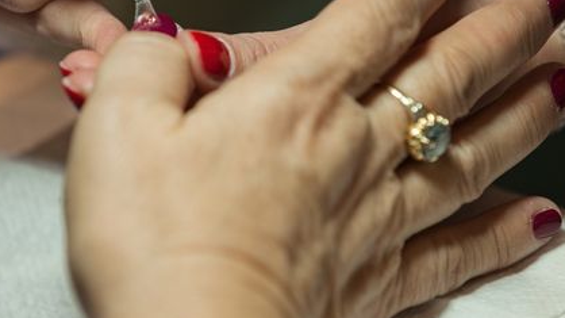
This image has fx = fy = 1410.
the gold ring seen at [425, 130] z distance from camera = 312 mm
the surface at [414, 122] z distance from camera = 312 mm
the surface at [421, 203] z distance from camera = 319 mm
the surface at [222, 4] z distance from camera = 532 mm
